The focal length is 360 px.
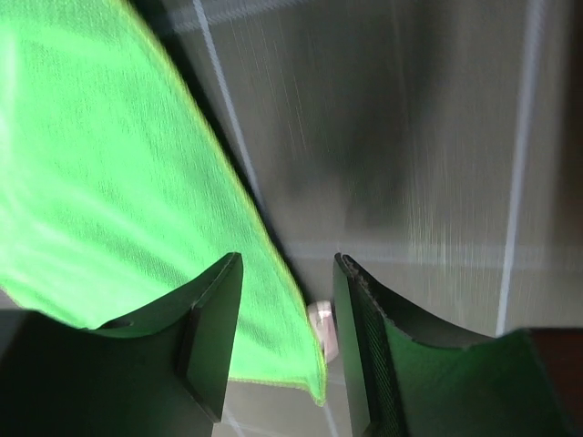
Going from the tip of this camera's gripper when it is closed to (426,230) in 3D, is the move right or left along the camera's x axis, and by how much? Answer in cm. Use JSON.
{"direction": "right", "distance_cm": 5.9}

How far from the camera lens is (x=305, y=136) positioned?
0.145 metres

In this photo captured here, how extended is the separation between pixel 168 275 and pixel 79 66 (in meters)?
0.126

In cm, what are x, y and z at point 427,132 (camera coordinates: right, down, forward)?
(4.8, -3.1, 12.7)

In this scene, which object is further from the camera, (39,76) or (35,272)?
(35,272)

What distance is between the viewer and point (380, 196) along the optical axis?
0.486 feet

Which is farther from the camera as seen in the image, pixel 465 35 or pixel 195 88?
pixel 195 88

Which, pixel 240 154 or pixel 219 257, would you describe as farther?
pixel 219 257

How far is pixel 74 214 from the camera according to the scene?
220 mm

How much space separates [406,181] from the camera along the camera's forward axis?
14.1cm

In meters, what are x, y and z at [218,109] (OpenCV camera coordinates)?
(-0.032, -0.046, 0.152)

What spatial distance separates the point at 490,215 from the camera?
13.6 cm

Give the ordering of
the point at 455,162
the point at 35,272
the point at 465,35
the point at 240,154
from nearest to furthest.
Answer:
1. the point at 465,35
2. the point at 455,162
3. the point at 240,154
4. the point at 35,272

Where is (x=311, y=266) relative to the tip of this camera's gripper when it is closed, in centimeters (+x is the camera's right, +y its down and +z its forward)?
(1.3, 0.7, 3.6)

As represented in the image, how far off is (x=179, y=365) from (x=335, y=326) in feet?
0.485

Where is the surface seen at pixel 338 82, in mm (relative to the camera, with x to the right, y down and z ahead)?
(16, -49, 128)

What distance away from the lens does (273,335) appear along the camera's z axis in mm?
223

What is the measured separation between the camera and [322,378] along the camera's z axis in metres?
0.231

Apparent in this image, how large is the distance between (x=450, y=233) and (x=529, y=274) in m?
0.036

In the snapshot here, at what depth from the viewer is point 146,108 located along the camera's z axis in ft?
0.513

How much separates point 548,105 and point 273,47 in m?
0.093

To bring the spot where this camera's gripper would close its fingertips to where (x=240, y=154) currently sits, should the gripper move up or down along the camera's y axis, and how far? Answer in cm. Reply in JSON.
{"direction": "up", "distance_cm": 4.7}

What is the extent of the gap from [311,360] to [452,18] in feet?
0.644

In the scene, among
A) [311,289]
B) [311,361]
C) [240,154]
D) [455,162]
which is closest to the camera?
[455,162]

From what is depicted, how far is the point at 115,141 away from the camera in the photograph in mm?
173

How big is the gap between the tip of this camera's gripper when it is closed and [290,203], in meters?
0.030

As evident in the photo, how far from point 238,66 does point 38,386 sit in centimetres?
12.7
